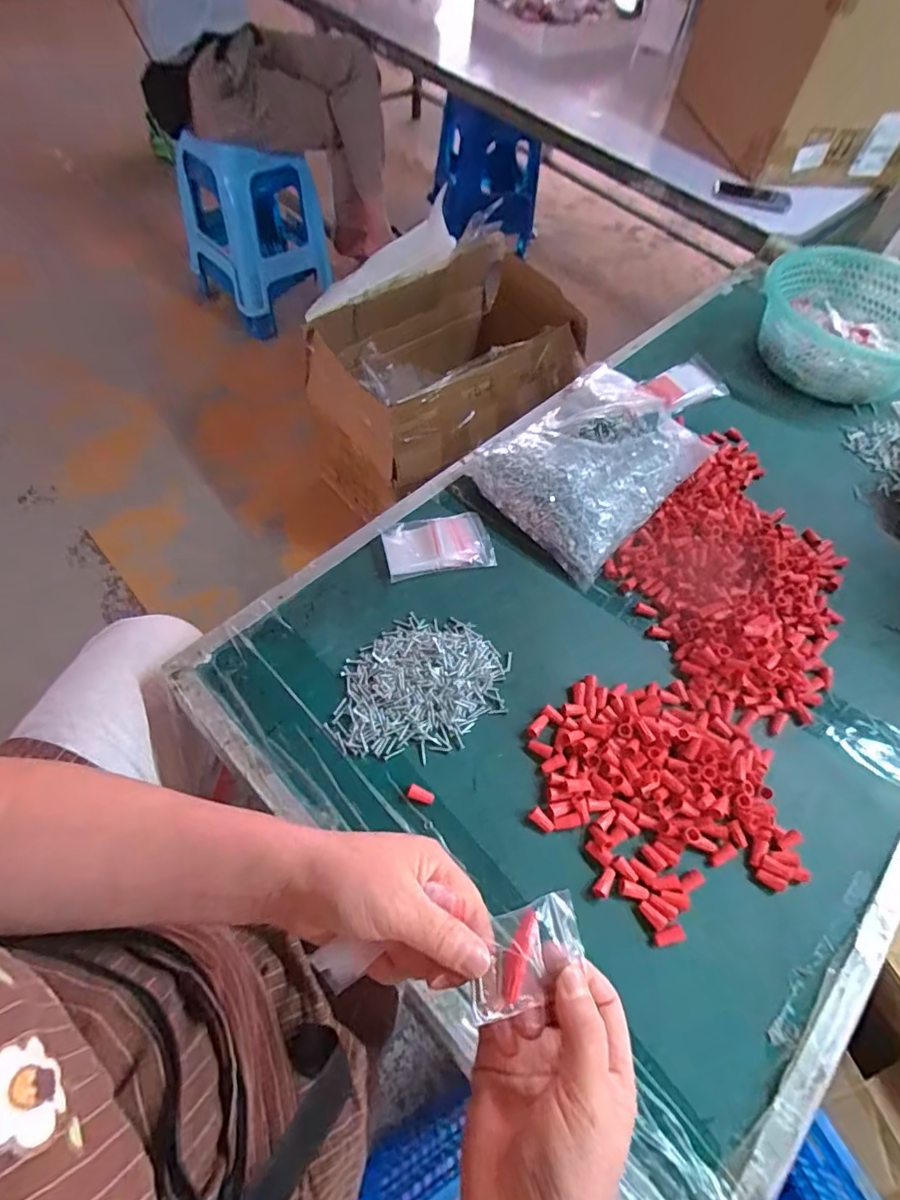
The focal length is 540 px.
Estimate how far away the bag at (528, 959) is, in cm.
28.9
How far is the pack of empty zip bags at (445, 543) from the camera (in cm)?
60.5
